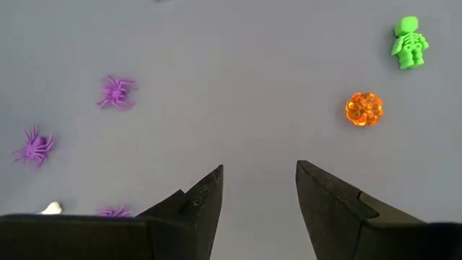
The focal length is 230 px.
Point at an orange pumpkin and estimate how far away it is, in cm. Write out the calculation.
Position in the image: (364, 109)
Edges: (364, 92), (364, 126)
Size in the image = 126 − 92 = 34 px
Physical size ≈ 2.3 cm
Depth = focal length × physical size / size in the image = 230 × 2.3 / 34 = 15.6 cm
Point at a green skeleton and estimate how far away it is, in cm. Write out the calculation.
Position in the image: (408, 42)
Edges: (407, 69), (414, 16)
Size in the image = √((414 − 407)² + (69 − 16)²) = 53 px
Physical size ≈ 3.6 cm
Depth = focal length × physical size / size in the image = 230 × 3.6 / 53 = 15.6 cm
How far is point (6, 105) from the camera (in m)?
0.185
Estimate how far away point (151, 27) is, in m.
0.184
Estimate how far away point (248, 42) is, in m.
0.177
